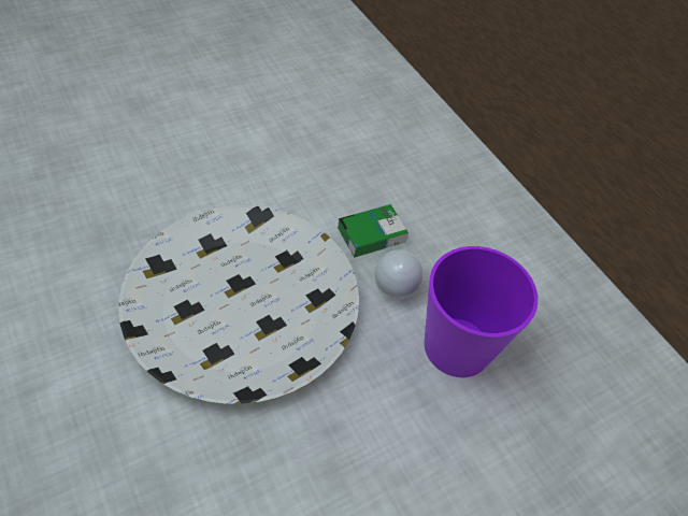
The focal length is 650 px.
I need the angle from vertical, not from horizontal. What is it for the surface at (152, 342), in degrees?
68

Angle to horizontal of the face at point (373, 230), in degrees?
0

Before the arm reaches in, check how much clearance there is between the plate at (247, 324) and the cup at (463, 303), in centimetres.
5.6

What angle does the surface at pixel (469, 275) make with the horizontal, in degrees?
82

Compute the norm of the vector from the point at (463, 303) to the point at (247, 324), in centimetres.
18.3

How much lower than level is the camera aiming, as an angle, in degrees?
52

